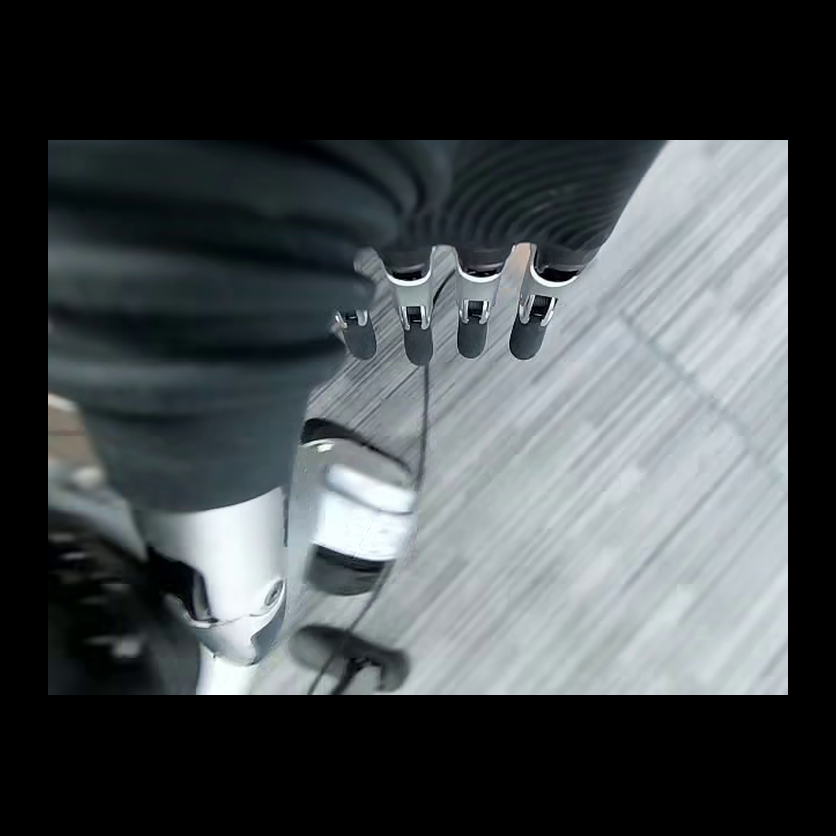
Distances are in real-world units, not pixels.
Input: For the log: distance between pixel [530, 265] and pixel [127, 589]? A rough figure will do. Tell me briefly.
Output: Close to 15 centimetres.
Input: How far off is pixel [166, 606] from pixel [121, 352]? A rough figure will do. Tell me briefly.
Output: Roughly 6 centimetres.
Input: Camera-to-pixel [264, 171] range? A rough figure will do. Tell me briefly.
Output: 4 centimetres.
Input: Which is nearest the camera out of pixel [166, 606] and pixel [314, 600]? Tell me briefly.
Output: Pixel [166, 606] is the nearer one.
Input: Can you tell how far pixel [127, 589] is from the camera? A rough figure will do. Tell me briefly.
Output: The depth is 8 centimetres.
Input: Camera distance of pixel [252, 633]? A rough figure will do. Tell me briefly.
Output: Pixel [252, 633] sits about 9 centimetres away.
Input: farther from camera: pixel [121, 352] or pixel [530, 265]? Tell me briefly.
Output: Pixel [530, 265] is further.
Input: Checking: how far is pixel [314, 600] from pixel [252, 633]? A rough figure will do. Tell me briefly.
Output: Roughly 54 centimetres.
